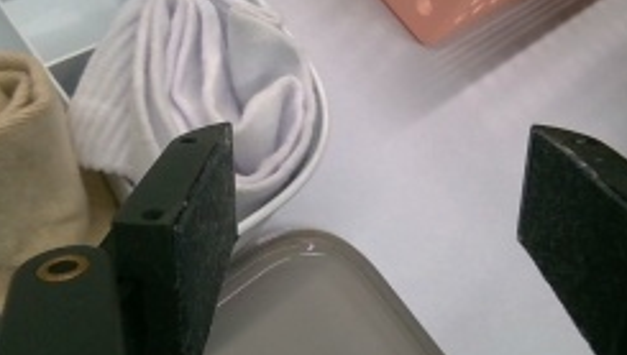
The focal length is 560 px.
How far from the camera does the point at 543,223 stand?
9.9 centimetres

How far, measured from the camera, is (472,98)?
287mm

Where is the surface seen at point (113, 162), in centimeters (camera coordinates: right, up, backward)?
(-5.5, 0.4, -15.4)

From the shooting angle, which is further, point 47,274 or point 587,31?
point 587,31

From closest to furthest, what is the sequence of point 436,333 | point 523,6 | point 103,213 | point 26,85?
point 26,85 < point 103,213 < point 436,333 < point 523,6

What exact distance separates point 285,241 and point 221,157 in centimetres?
12.9

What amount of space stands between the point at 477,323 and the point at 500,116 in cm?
11.0

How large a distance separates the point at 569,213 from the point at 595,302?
1.5cm

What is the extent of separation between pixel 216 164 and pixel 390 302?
14.9 centimetres

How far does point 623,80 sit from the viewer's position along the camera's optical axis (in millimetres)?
327

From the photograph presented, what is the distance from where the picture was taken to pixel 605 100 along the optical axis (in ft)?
1.034

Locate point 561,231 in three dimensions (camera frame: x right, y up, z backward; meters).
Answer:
(0.042, -0.009, -0.093)

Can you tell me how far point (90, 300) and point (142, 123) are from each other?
8.5cm

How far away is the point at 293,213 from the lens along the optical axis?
0.766 ft

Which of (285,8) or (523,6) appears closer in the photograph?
(285,8)

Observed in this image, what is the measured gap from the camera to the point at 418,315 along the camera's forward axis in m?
0.232

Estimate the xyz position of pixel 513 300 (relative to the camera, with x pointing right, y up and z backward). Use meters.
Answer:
(0.089, -0.055, -0.247)

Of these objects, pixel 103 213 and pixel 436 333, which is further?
pixel 436 333

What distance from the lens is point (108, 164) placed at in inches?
6.06

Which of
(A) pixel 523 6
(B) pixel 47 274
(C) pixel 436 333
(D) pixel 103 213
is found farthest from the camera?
(A) pixel 523 6

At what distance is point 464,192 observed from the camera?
263 millimetres

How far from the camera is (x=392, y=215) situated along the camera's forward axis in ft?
0.809

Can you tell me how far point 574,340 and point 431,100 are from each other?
13.0 cm
